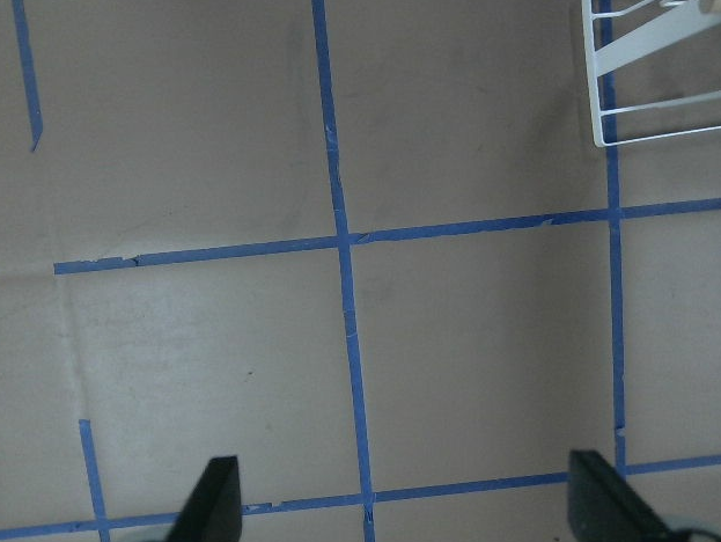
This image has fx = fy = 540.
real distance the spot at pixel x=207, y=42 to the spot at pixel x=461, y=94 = 214 mm
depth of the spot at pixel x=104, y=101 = 446 mm
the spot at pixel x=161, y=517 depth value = 496 mm
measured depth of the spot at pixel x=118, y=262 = 464 mm
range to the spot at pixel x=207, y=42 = 442 mm
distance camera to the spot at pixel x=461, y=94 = 453 mm
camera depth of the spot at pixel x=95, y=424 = 483 mm
